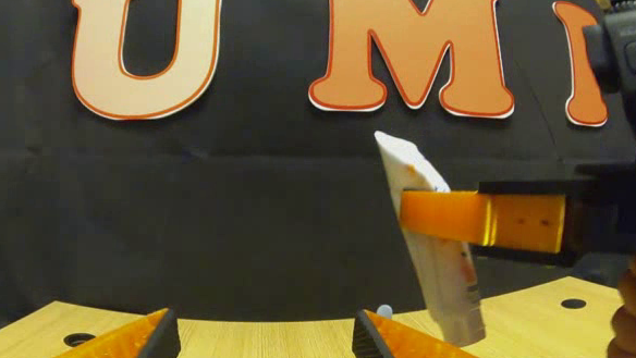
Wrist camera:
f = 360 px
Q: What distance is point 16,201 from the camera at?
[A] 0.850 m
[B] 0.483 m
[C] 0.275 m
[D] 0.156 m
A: B
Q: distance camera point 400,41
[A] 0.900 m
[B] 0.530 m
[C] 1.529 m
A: B
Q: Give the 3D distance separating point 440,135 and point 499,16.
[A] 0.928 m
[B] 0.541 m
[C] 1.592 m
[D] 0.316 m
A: D
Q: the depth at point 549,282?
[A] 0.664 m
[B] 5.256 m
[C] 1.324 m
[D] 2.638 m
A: A
